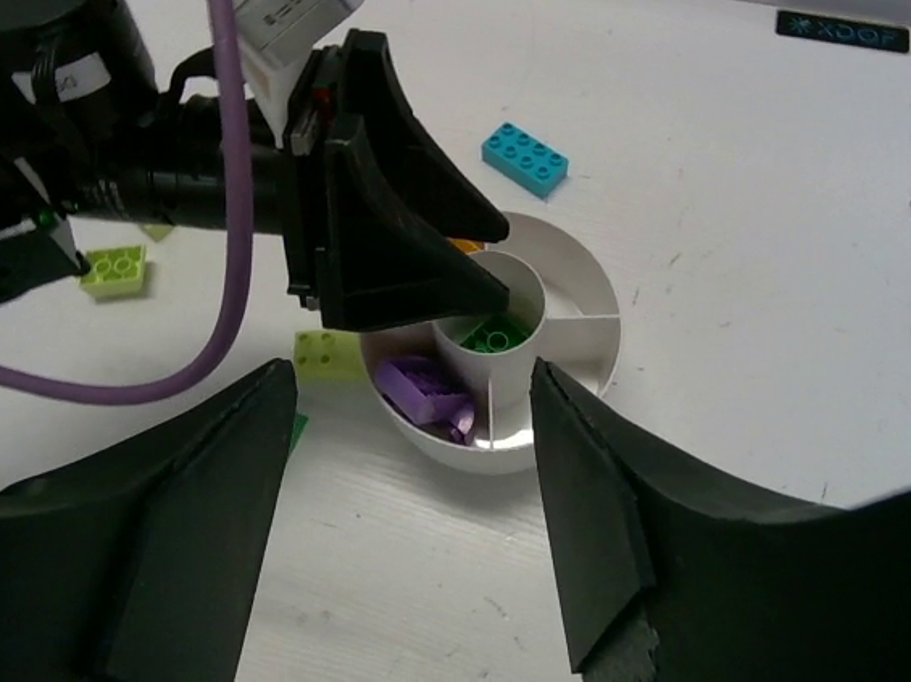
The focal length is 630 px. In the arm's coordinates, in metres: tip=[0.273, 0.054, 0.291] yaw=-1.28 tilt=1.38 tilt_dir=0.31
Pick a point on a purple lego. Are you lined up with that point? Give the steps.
Purple lego: pixel (423, 390)
Going straight down, the gripper lands at: (467, 542)
Error right in the picture ≈ -0.017 m
Error up in the picture ≈ 0.061 m
Picture right, in the arm's axes = (cos(yaw), sin(yaw)) = (cos(-1.28), sin(-1.28)) = (0.287, -0.958)
Picture up, in the arm's axes = (-sin(yaw), cos(yaw)) = (0.958, 0.287)
Move = error right × picture right + error up × picture up = -0.017 × (0.287, -0.958) + 0.061 × (0.958, 0.287) = (0.054, 0.034) m
Goal = tip + move = (0.273, 0.054) + (0.054, 0.034) = (0.327, 0.088) m
Distance to move = √(0.054² + 0.034²) = 0.064 m
Lined up (within 0.02 m)? 0.064 ≥ 0.02, so no
